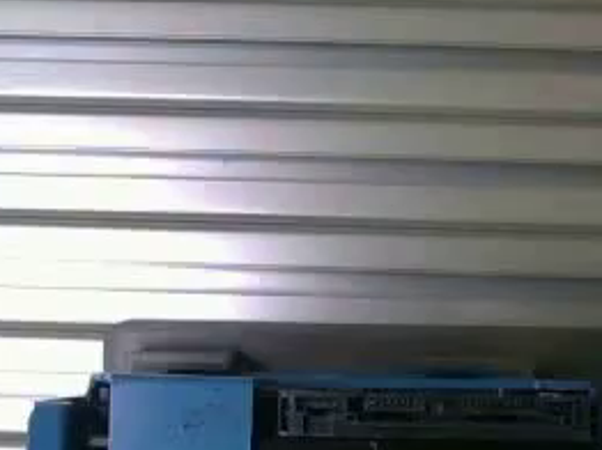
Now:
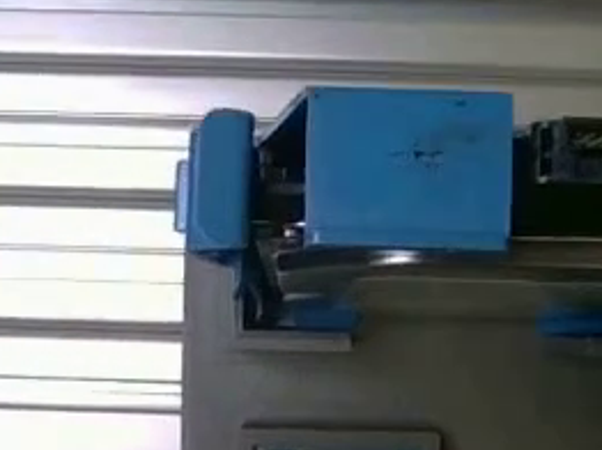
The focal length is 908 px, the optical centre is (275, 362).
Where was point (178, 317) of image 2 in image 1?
hidden
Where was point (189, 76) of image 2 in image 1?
[108, 228]
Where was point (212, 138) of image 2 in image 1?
[38, 424]
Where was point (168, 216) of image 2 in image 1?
[91, 346]
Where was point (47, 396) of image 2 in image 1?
out of view
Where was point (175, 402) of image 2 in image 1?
out of view
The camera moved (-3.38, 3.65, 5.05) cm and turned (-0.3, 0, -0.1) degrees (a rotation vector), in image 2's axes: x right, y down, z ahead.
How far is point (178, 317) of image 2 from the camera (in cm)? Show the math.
Match in image 1: hidden, so can't triangulate
Depth by eye ≈ 27.4 cm
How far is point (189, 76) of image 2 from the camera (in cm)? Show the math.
Match in image 1: (108, 228)
Lens distortion: small
Without the rotation = (108, 228) rotated by (0.3, 0, 0.1) degrees = (108, 223)
Disparity in y = 223 − 76 = 147 px
Pixels from centre = 223 − 362 = -139 px
Depth = (focal length × move down − pixels from centre × move ahead) ÷ disparity = (908 × 3.65 − (-139) × 5.05) ÷ 147 = (3314.2 − (-701.95)) ÷ 147 = 4016.15 ÷ 147 = 27.3 cm
